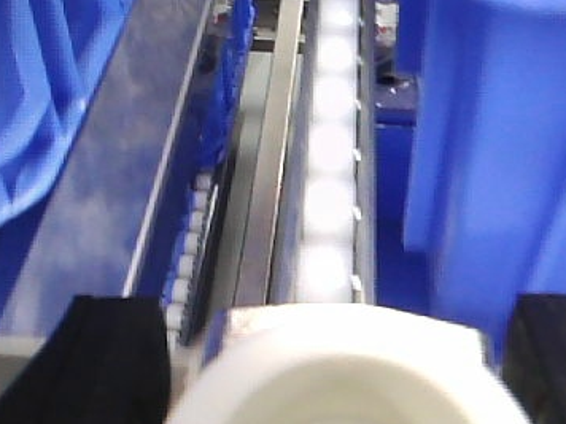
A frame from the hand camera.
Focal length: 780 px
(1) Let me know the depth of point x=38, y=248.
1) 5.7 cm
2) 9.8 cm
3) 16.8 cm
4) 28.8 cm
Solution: 4) 28.8 cm
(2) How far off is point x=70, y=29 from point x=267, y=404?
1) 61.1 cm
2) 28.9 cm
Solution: 2) 28.9 cm
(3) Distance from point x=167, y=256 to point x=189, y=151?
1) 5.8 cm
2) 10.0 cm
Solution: 1) 5.8 cm
